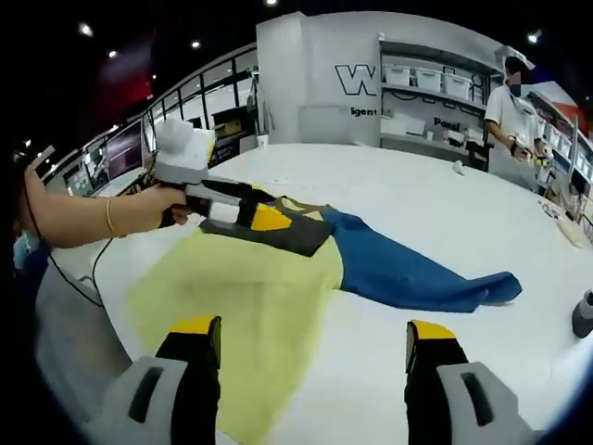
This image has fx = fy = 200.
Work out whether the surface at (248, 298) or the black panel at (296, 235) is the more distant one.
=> the black panel at (296, 235)
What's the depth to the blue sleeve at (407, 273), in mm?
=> around 263 mm
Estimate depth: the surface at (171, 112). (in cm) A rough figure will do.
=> around 363 cm
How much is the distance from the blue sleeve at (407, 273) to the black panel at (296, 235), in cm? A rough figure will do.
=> around 20 cm
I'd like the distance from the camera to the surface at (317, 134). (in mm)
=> around 1476 mm
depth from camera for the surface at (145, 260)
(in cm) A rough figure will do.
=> around 34 cm
